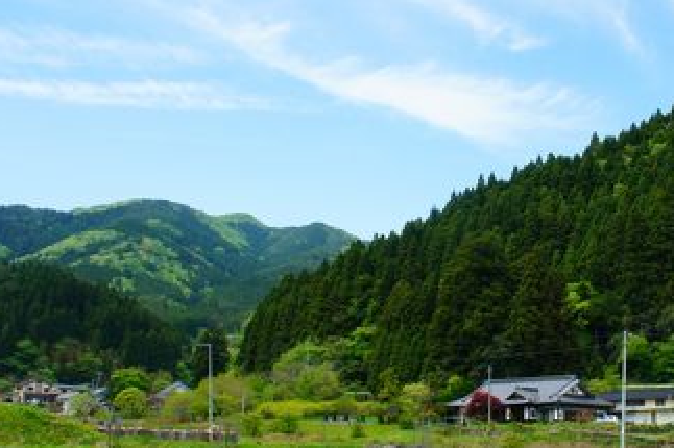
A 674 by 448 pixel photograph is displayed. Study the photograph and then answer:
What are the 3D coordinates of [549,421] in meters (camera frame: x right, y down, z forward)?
(13.76, 12.83, 64.33)

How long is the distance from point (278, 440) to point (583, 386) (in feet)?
107

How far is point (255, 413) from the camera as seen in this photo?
232 ft

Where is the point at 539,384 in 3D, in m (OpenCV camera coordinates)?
(15.06, 11.97, 74.03)

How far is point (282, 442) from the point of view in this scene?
49509mm

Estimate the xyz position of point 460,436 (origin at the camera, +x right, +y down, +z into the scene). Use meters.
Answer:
(6.31, 10.83, 51.30)

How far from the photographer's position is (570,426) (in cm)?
5527

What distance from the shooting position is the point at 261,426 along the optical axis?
60.2m

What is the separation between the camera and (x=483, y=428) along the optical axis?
191 feet

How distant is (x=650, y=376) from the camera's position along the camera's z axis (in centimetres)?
7732

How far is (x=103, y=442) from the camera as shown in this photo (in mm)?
47775

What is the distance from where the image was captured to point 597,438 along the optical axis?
47.4m

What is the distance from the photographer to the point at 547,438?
47847 mm

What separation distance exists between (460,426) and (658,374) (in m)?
23.0
